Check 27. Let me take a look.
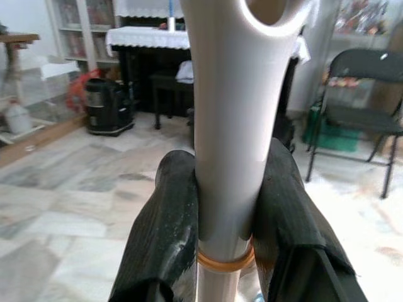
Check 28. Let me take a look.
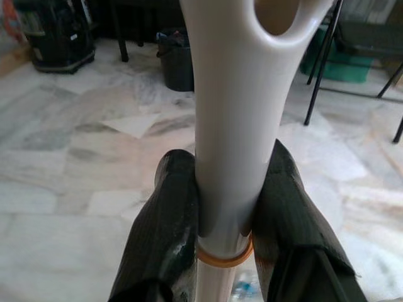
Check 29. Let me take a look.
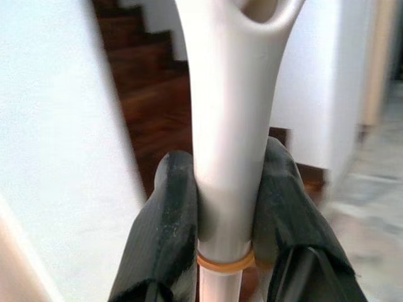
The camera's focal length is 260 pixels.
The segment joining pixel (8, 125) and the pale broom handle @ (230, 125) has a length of 31.5 cm.
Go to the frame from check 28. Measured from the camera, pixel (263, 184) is 7.6 cm away.
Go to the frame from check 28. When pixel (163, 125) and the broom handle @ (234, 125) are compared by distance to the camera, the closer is the broom handle @ (234, 125).
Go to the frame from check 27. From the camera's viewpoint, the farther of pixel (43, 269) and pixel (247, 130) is pixel (43, 269).
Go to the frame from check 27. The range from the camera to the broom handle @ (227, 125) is 6.1 cm.
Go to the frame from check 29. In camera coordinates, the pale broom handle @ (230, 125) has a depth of 6.2 cm.
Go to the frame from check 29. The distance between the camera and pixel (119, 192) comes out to 40.1 cm.
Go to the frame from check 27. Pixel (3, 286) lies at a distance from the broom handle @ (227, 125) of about 117.1 cm.
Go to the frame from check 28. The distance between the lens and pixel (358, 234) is 84.1 cm.
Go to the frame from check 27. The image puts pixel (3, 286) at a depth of 87.7 cm.
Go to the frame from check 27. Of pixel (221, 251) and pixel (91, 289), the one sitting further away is pixel (91, 289).
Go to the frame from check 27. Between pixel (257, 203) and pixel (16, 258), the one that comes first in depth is pixel (257, 203).
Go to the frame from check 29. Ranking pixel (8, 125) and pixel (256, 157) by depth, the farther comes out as pixel (8, 125).
